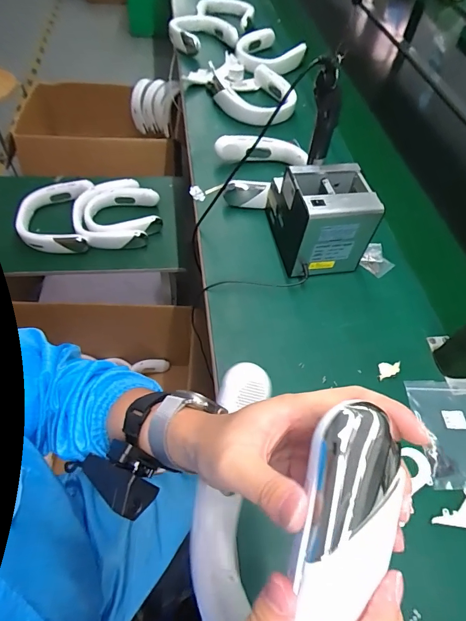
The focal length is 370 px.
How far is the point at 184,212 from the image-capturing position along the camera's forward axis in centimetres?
127.7

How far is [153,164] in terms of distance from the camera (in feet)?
4.909

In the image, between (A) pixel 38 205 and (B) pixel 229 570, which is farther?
(A) pixel 38 205

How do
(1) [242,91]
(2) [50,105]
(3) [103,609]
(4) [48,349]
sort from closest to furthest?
(4) [48,349] → (3) [103,609] → (1) [242,91] → (2) [50,105]

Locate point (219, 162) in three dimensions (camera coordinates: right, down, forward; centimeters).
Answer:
(-3.1, -33.7, 84.9)

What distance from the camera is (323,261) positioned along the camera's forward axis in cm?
64.5

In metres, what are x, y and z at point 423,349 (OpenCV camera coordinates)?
(0.314, 0.065, 0.614)

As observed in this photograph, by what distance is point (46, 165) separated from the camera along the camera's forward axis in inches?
59.11

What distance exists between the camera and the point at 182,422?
282mm

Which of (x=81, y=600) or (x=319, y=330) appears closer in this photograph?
(x=81, y=600)

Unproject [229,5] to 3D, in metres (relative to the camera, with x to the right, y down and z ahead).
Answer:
(-0.014, -1.085, 1.328)

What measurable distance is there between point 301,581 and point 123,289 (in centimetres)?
122.1

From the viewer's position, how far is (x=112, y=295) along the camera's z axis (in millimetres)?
1321

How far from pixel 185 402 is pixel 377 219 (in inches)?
17.74

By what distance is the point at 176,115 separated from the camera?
136.2 cm

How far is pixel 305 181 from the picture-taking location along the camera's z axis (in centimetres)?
63.1

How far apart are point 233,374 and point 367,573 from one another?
221 millimetres

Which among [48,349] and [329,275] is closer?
[48,349]

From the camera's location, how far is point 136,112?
172.5cm

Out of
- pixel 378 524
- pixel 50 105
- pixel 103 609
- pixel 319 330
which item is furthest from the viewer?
pixel 50 105

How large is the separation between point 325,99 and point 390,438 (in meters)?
0.555

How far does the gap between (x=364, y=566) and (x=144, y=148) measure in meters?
1.503

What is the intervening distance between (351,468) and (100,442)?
9.69 inches
